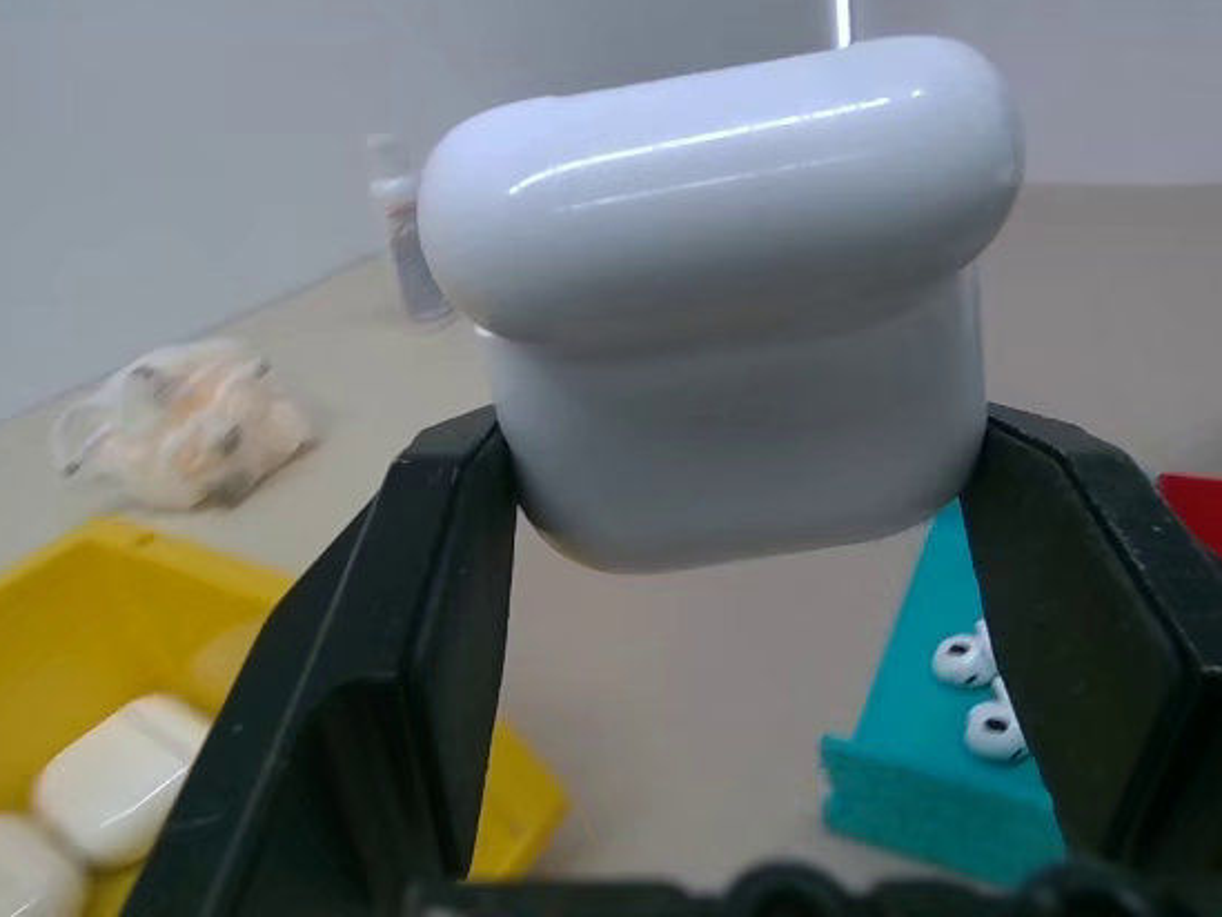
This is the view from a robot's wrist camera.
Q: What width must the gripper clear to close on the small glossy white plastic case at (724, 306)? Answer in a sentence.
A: The span of the small glossy white plastic case at (724, 306) from edge to edge is 0.04 m.
